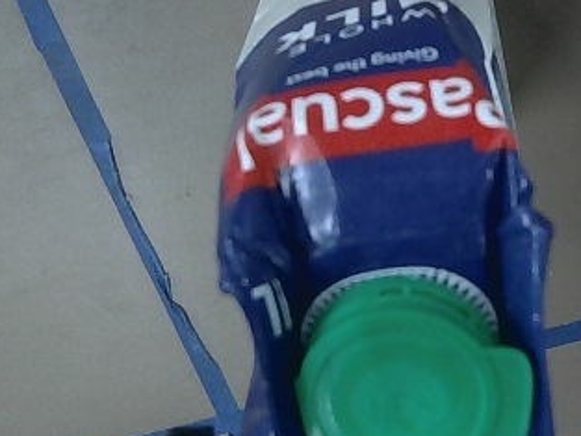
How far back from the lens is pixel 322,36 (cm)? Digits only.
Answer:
15.9
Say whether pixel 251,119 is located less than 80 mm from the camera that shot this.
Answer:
Nope.
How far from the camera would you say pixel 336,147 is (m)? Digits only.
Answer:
0.134
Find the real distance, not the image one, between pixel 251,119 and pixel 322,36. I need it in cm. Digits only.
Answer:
2.8
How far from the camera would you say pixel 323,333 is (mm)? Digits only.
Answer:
128
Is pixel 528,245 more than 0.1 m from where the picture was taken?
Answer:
Yep.
